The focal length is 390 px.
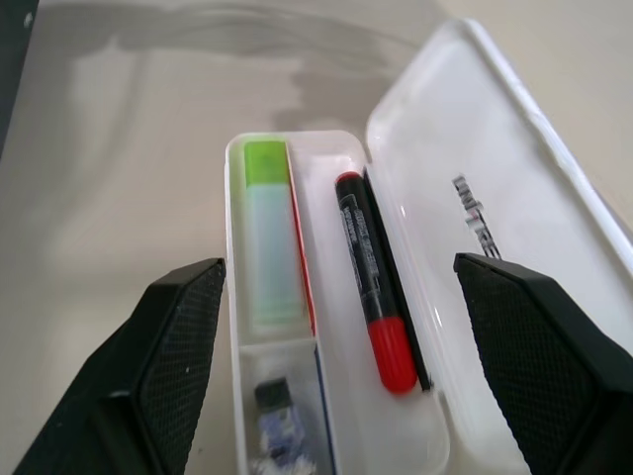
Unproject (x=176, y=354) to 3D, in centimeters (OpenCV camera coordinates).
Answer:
(-2.4, 2.1, 6.9)

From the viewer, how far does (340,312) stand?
0.197 m

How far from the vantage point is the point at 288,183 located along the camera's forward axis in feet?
0.751

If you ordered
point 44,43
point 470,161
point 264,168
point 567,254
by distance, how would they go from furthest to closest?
point 44,43, point 264,168, point 470,161, point 567,254

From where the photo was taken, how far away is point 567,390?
0.203 ft

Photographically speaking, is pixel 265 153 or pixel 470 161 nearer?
pixel 470 161

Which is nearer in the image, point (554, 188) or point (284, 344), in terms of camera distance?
point (554, 188)

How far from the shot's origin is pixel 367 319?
18.5 cm

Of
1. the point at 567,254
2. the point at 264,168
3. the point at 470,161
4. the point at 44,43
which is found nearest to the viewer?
the point at 567,254

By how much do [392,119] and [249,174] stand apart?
0.092 m

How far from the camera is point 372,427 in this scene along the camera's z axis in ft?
0.548

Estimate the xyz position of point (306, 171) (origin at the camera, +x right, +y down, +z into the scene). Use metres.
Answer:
(-0.003, -0.042, 0.251)

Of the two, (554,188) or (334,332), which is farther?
(334,332)

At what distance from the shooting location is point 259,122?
27.7cm

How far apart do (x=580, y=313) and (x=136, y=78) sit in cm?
31.5

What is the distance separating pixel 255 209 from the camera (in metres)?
0.220

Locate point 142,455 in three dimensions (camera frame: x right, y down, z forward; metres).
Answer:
(-0.026, 0.034, 0.060)

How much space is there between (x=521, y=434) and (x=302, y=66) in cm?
30.0

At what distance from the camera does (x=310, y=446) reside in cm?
16.1

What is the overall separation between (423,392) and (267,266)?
0.095 metres

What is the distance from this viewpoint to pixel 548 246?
14.1 cm

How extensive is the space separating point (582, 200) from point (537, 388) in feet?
0.304

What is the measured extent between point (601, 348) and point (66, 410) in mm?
82
